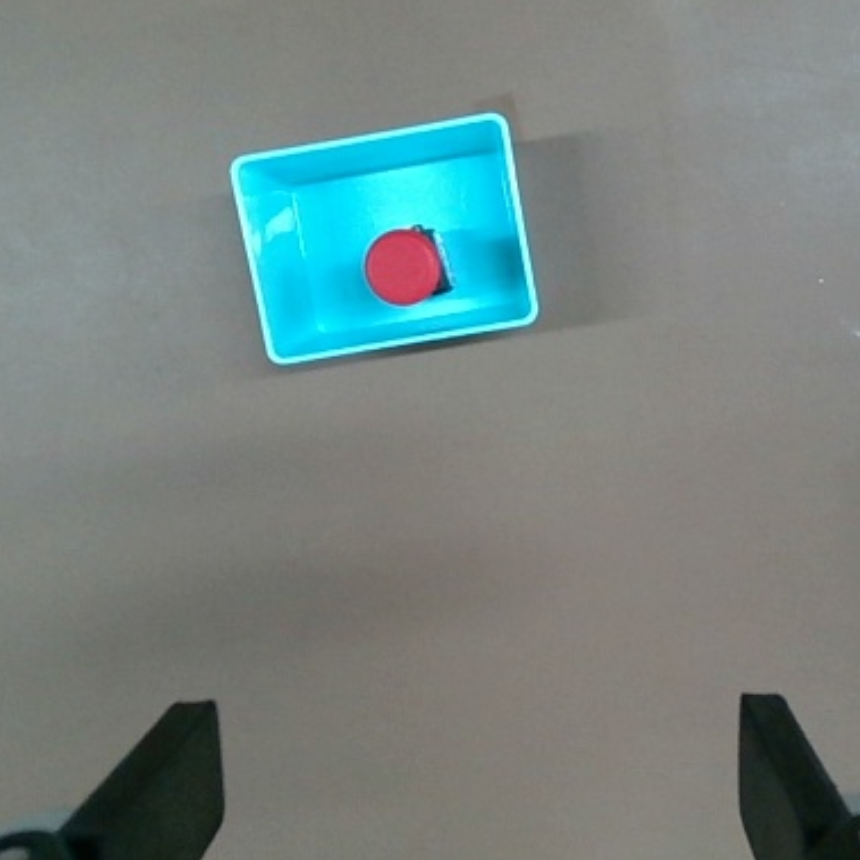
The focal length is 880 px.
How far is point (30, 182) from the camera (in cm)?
51.9
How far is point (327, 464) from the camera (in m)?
0.542
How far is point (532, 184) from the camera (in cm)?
51.6
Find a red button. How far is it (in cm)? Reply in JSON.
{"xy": [405, 264], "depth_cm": 44.5}
